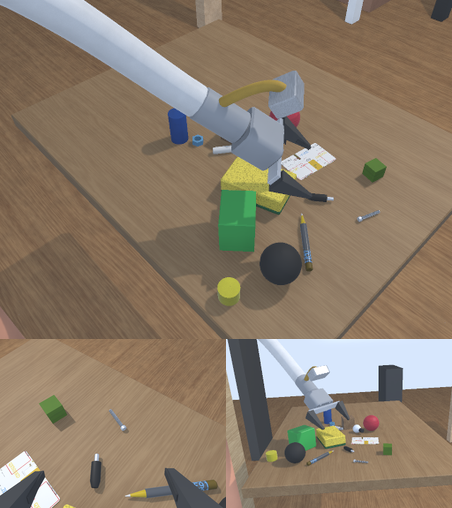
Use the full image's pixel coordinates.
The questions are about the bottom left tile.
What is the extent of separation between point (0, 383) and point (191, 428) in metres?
0.323

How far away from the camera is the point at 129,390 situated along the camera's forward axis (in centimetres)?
28.4

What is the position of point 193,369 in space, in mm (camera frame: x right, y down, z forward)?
(630, -423, 1380)

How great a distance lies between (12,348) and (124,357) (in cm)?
108.3

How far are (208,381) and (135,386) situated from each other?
1.243 m

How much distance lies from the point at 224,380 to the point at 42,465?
1452 mm

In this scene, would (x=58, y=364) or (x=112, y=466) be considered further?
(x=58, y=364)

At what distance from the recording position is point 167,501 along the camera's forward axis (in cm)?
19.6

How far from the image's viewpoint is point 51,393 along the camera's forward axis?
292 mm

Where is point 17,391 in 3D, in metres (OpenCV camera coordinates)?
(-0.162, -0.053, 0.299)

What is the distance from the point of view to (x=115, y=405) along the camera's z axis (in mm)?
270

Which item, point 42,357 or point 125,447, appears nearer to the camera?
point 125,447

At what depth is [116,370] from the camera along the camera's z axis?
143.4 cm

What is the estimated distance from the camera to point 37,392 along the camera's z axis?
0.295m

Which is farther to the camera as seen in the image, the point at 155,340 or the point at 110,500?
the point at 155,340

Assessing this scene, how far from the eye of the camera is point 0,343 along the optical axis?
5.717 ft

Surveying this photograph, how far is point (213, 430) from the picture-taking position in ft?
0.777
